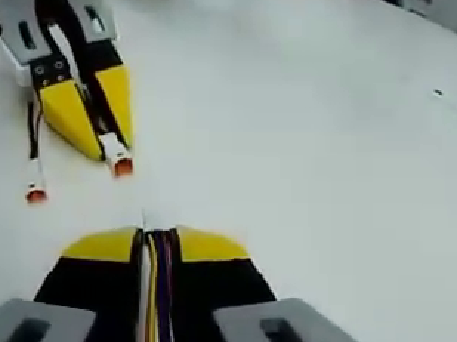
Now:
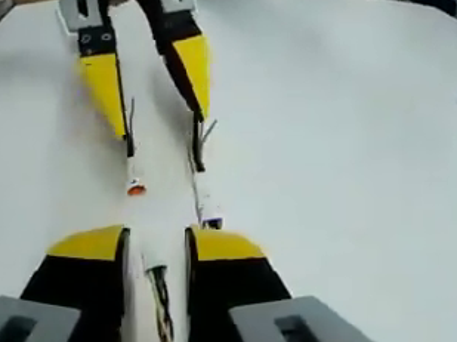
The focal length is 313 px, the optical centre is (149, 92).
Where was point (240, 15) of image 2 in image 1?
[175, 16]
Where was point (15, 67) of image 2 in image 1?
out of view
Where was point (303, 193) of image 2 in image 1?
[250, 188]
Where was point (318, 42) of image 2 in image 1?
[255, 34]
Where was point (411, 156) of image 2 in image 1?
[370, 137]
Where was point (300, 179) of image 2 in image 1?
[245, 174]
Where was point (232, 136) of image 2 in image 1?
[163, 134]
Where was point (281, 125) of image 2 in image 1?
[218, 117]
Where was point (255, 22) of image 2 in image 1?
[187, 21]
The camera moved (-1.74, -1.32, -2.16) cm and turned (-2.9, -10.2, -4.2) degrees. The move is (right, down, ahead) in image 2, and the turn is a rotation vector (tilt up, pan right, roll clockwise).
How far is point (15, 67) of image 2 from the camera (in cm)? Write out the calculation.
Match in image 1: out of view, so can't triangulate
Depth by eye: about 32.5 cm
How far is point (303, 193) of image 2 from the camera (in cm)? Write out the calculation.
Match in image 1: (250, 188)
Lens distortion: too large to triangulate
Depth by eye: about 16.7 cm
